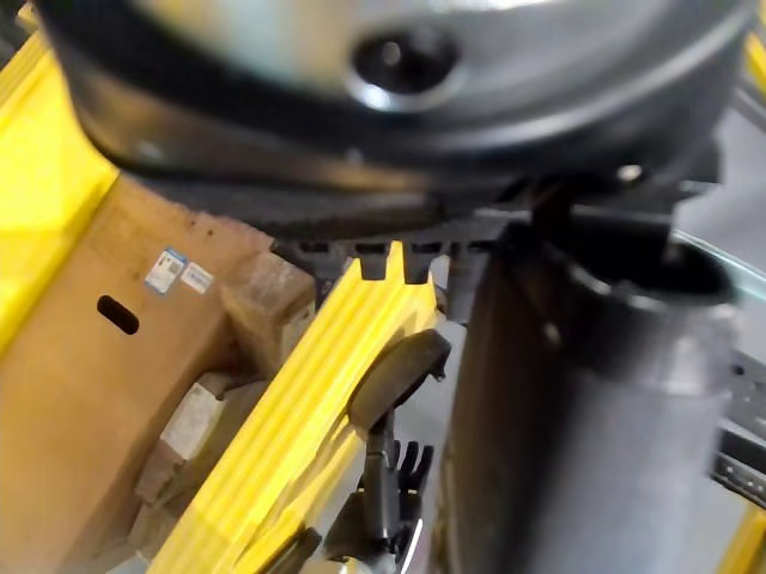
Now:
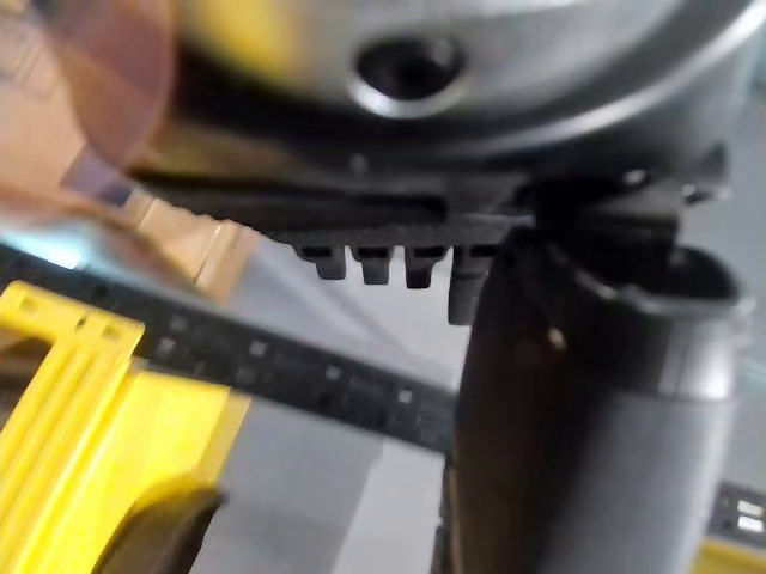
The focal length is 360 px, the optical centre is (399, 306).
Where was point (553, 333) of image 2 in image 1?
on the gripper
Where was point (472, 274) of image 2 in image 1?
on the gripper
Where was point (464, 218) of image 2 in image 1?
on the gripper
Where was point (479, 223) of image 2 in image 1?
on the gripper
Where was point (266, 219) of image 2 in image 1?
on the gripper
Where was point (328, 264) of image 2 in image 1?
on the gripper
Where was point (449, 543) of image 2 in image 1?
on the gripper
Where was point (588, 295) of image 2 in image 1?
on the gripper
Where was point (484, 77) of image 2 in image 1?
moved
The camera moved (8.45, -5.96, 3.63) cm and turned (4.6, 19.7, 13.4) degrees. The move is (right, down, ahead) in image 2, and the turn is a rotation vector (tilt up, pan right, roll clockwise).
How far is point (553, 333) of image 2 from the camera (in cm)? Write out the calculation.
Same point in image 1: it moves with the camera, so can't triangulate
Depth ≈ 4.8 cm
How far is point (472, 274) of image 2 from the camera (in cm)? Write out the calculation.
Same point in image 1: it moves with the camera, so can't triangulate
Depth ≈ 10.3 cm
